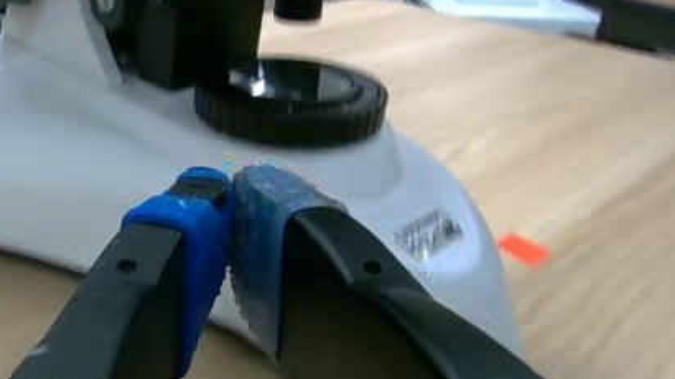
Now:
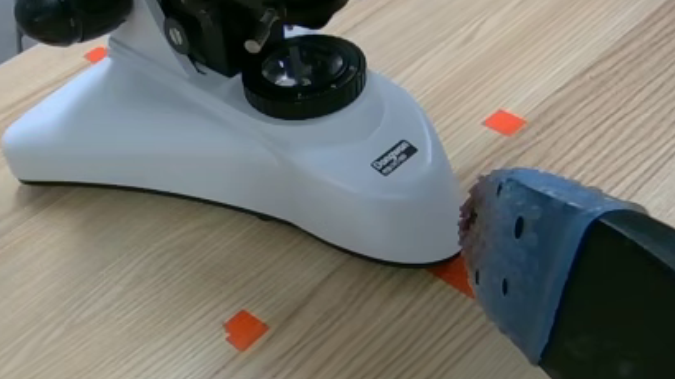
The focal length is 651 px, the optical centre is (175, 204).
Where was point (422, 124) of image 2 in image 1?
[461, 200]
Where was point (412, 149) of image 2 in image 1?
[453, 229]
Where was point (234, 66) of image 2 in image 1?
[183, 77]
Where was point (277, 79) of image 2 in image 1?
[252, 89]
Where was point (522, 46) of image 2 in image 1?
[521, 173]
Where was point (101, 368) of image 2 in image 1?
out of view
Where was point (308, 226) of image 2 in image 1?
hidden
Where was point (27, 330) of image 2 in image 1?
out of view
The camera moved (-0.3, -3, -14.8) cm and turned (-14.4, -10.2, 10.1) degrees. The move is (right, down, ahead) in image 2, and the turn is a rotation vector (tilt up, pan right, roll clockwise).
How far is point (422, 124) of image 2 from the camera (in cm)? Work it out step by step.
Match in image 1: (461, 200)
Lens distortion: small
Corrected for the turn = (461, 200) rotated by (14.4, 10.2, -10.1) degrees = (609, -47)
Shift in x = 609 - 422 = 187 px
Pixels from centre = 609 - 175 = 434 px
Depth = (focal length * move right - pixels from centre * move ahead) / shift = (651 * (-0.3) - 434 * (-14.8)) / 187 = (-195.3 - (-6423.2)) / 187 = 6227.9 / 187 = 33.3 cm
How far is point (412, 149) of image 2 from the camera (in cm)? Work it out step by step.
Match in image 1: (453, 229)
Lens distortion: small
Corrected for the turn = (453, 229) rotated by (14.4, 10.2, -10.1) degrees = (600, -10)
Shift in x = 600 - 412 = 188 px
Pixels from centre = 600 - 175 = 425 px
Depth = (focal length * move right - pixels from centre * move ahead) / shift = (651 * (-0.3) - 425 * (-14.8)) / 188 = (-195.3 - (-6290)) / 188 = 6094.7 / 188 = 32.4 cm
